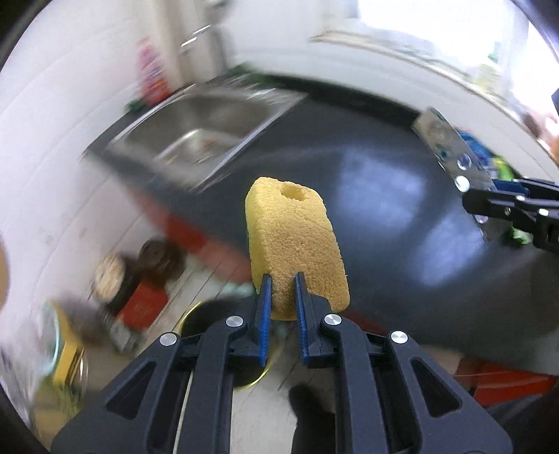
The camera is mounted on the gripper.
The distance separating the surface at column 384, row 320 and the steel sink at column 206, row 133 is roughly 78.1 cm.
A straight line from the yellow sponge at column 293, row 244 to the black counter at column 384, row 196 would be 23.9 cm long.
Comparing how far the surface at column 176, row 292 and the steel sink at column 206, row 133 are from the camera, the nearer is the steel sink at column 206, row 133.
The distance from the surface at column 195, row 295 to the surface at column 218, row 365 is 108.0 cm.
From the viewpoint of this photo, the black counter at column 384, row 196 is 31.0 cm away.
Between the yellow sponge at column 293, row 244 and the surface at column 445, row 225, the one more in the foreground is the yellow sponge at column 293, row 244.
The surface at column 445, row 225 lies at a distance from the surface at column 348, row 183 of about 18.2 cm.
